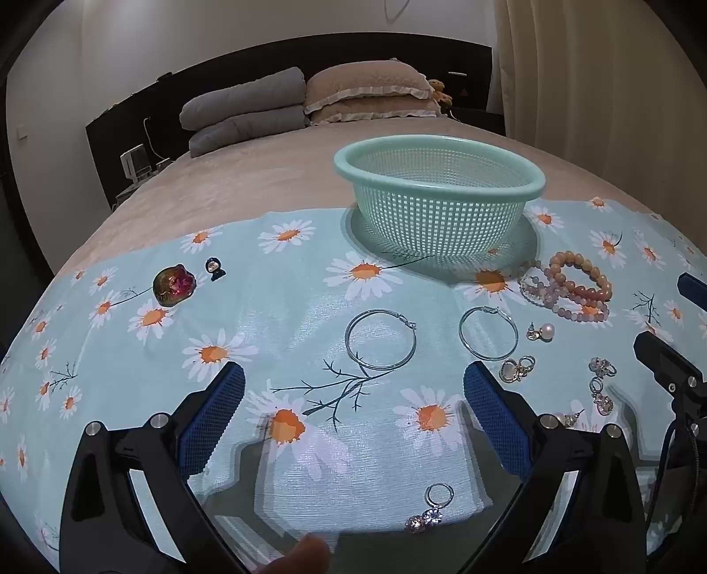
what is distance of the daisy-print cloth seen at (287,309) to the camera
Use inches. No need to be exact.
approximately 8 inches

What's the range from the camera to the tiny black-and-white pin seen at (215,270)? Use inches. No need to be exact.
approximately 9 inches

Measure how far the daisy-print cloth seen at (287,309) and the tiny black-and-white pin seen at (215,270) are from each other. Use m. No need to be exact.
approximately 0.10 meters

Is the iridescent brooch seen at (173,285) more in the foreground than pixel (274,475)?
no

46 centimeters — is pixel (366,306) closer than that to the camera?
yes

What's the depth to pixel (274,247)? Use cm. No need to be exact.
approximately 26 centimeters

